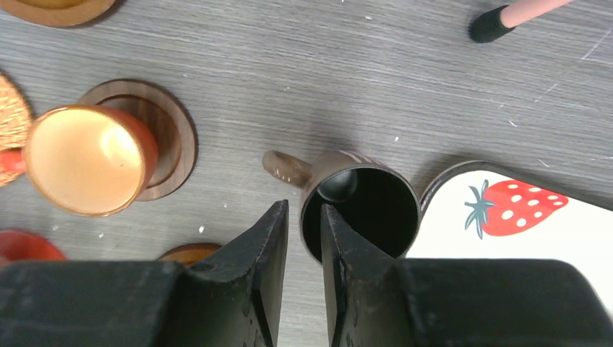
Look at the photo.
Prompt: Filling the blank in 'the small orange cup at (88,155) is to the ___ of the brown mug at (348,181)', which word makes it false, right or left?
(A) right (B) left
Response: A

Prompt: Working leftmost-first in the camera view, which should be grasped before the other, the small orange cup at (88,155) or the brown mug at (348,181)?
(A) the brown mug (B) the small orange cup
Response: B

